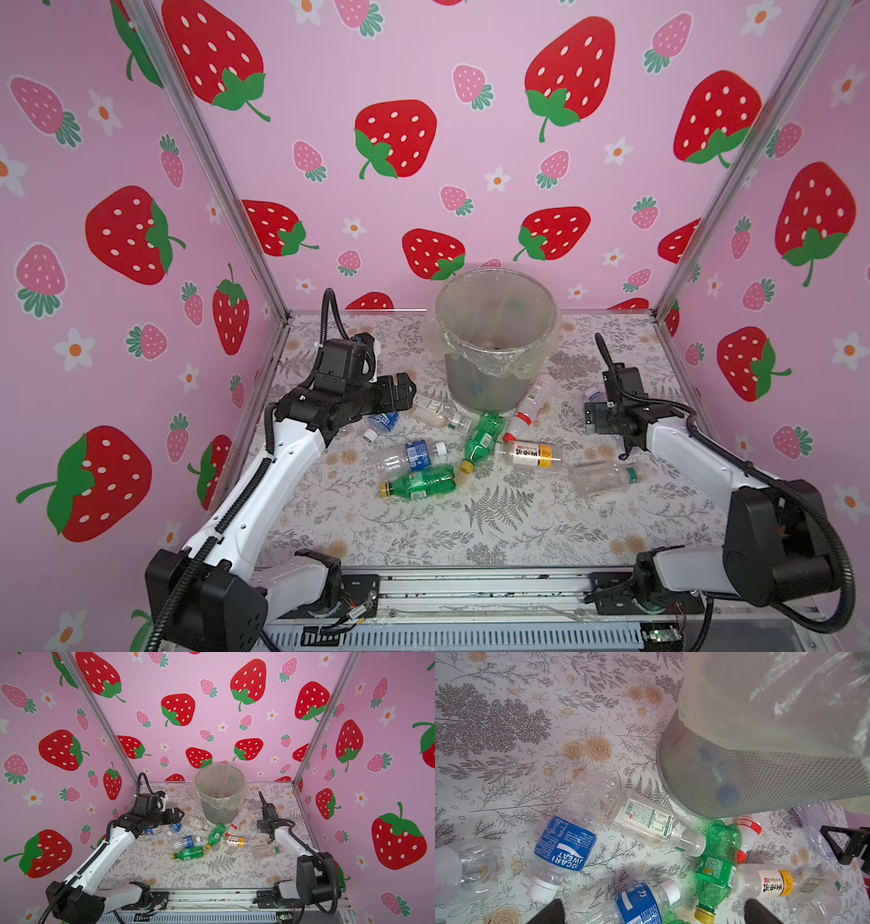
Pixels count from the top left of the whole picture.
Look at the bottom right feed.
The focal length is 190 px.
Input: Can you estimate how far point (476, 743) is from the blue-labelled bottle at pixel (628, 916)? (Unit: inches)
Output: My estimate is 12.0 inches.
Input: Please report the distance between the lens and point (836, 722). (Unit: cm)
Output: Looks like 10.8 centimetres.
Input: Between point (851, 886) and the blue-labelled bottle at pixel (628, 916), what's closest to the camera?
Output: The blue-labelled bottle at pixel (628, 916) is closest.
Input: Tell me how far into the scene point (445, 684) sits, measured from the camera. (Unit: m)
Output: Maybe 0.279 metres.
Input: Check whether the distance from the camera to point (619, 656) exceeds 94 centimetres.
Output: no
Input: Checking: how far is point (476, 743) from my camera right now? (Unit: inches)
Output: About 10.7 inches from the camera.
